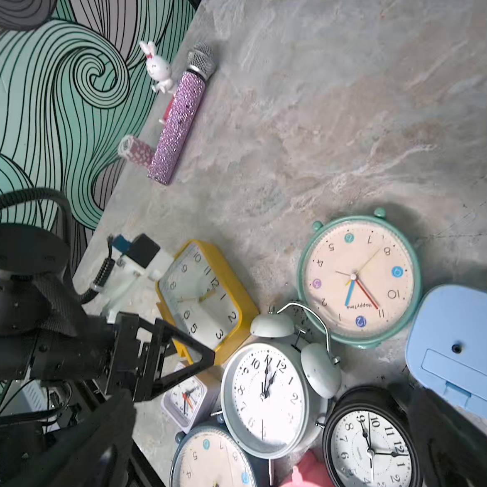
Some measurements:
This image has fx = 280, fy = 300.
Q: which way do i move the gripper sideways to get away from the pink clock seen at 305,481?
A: left
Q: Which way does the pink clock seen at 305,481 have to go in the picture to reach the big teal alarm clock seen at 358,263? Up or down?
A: up
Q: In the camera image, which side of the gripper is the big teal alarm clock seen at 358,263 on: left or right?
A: right
